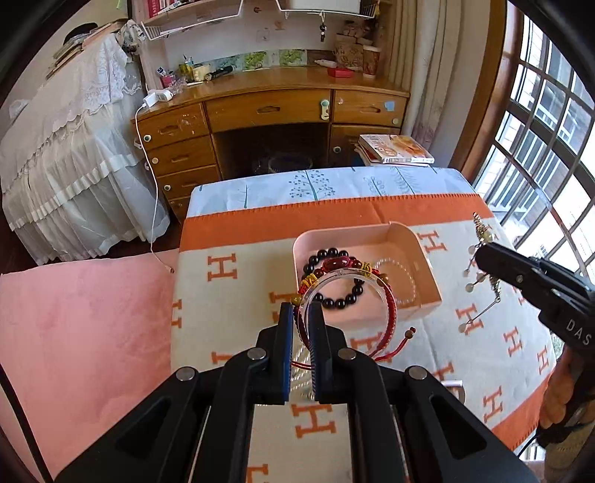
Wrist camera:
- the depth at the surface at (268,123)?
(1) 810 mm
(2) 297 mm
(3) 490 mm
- (1) 810 mm
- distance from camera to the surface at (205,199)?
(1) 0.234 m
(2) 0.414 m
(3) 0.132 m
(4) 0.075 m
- (2) 0.414 m
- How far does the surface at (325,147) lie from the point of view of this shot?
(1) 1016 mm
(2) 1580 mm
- (1) 1016 mm
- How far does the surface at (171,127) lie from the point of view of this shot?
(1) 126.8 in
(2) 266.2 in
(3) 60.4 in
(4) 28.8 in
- (4) 28.8 in
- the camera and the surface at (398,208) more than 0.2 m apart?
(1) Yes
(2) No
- (1) Yes
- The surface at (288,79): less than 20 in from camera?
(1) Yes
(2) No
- (2) No
